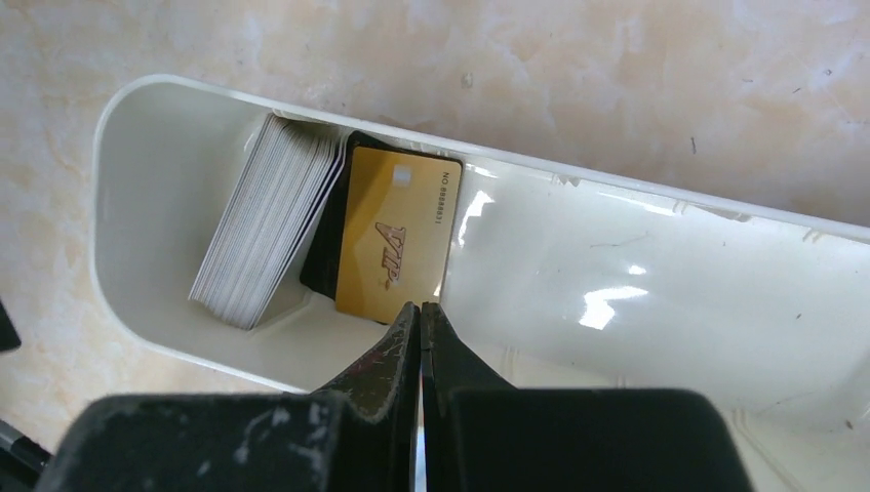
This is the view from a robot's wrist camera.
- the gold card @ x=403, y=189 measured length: 8.6 cm
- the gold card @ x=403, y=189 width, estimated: 5.3 cm
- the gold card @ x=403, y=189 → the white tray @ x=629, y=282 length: 11.5 cm
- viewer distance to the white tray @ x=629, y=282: 20.7 cm
